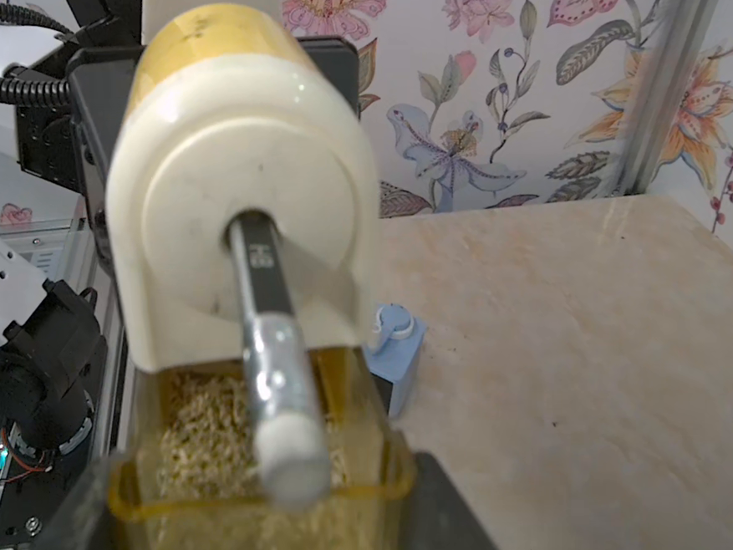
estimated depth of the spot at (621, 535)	53.7 centimetres
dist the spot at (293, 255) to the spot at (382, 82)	69.5 centimetres
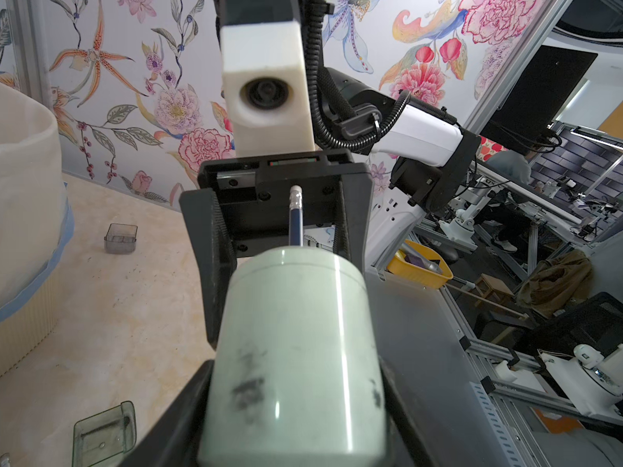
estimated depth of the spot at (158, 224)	63.6 centimetres
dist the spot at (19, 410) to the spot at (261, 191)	43.2 centimetres
